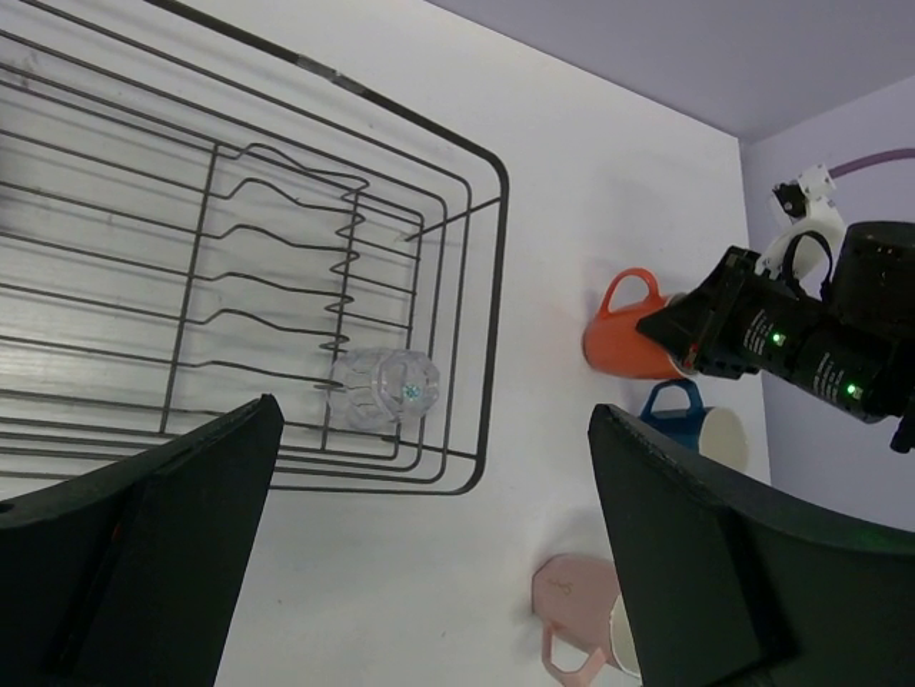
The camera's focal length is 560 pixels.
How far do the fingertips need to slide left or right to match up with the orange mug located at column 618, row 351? Right by 16.4 centimeters.
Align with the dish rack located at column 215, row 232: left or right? Left.
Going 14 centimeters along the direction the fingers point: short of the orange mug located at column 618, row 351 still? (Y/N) Y.
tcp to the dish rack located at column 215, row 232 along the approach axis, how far 24.2 centimeters.
